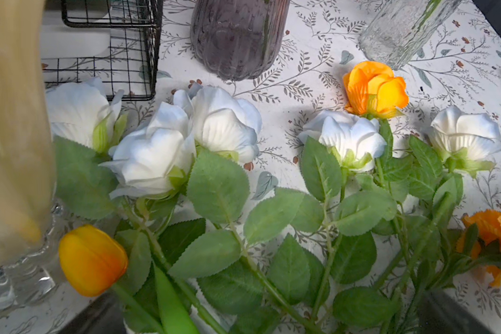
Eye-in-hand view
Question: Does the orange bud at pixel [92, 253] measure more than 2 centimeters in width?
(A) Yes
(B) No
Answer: A

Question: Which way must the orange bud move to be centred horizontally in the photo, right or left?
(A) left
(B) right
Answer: B

